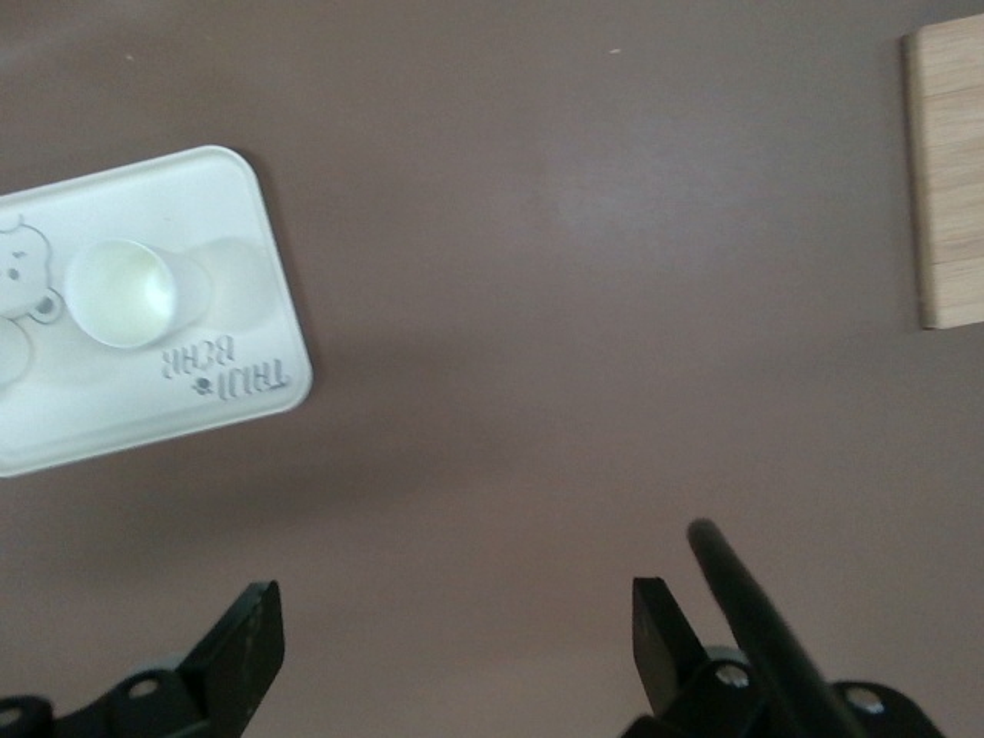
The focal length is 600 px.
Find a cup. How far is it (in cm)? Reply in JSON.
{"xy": [123, 292], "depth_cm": 47.4}
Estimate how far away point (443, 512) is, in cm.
52.9
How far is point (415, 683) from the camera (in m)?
0.56
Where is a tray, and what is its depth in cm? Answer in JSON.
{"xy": [156, 415], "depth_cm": 51.1}
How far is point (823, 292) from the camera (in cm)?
50.2
